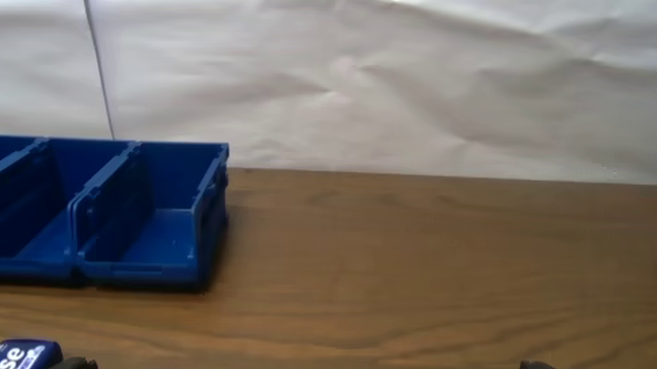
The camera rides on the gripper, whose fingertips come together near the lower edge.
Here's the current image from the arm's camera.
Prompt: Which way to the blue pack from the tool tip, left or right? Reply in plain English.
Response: With respect to the fingers, the blue pack is located on the left.

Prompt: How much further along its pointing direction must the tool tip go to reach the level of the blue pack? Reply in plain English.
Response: Moving straight along its axis, the tool tip reaches the level of the blue pack after 130 mm.

